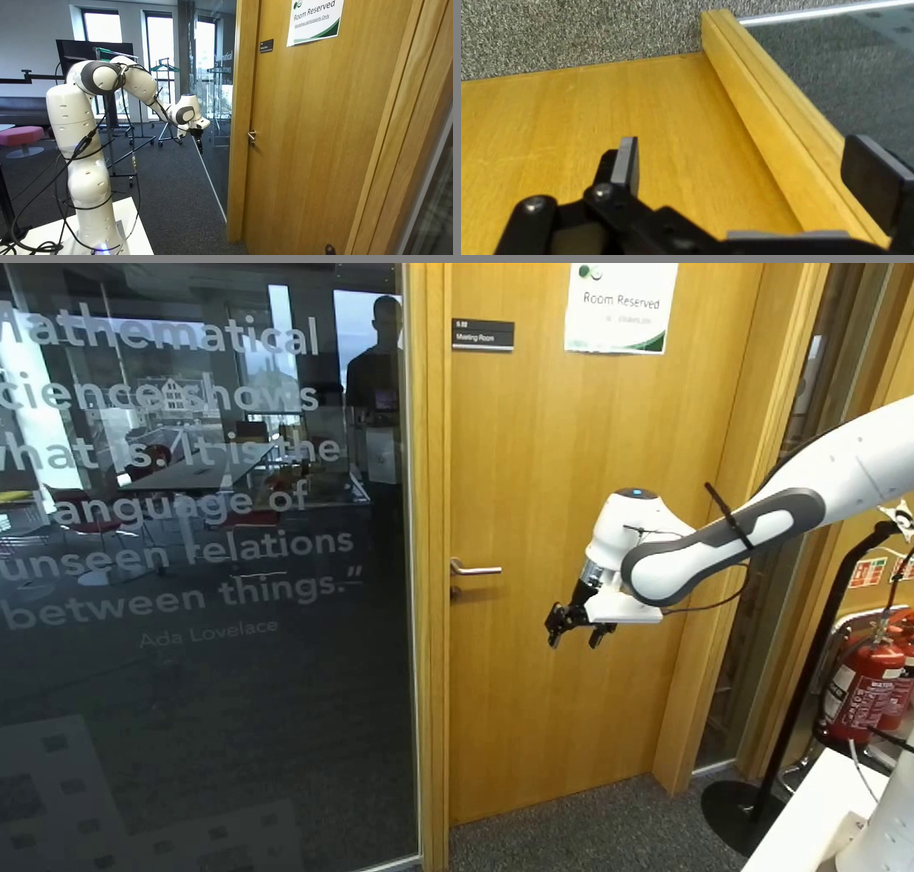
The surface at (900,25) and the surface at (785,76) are 60.0 centimetres apart.
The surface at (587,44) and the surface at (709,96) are 42.8 centimetres apart.
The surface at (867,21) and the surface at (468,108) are 120.0 centimetres apart.
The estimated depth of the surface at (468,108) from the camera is 97.8 centimetres.
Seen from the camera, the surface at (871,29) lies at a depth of 112.5 centimetres.
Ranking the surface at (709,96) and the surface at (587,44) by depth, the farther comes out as the surface at (587,44).
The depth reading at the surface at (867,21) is 117.7 centimetres.
